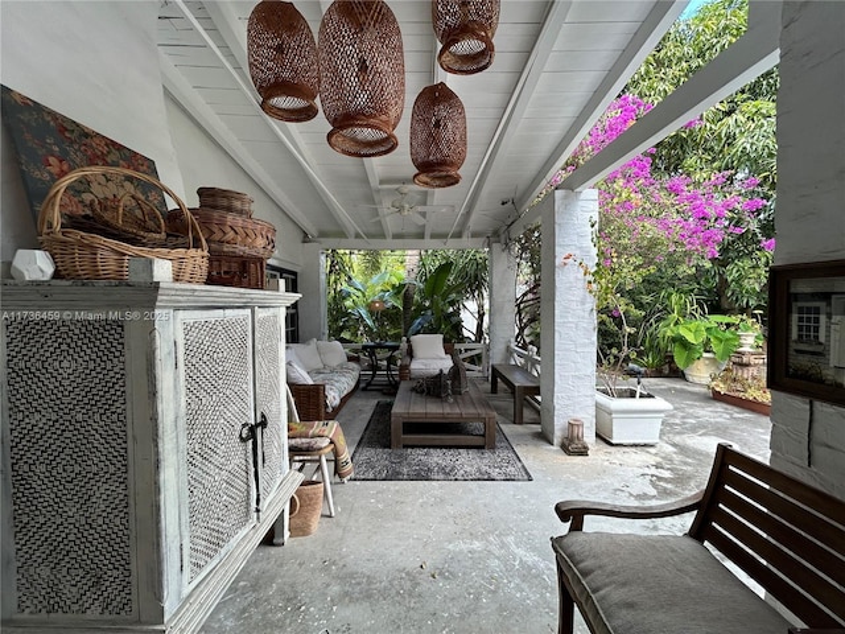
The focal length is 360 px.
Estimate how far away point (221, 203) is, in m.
1.485
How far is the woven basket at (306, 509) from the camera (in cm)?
221.1
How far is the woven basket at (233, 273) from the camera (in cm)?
152.1
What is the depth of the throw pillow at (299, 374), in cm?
380.1
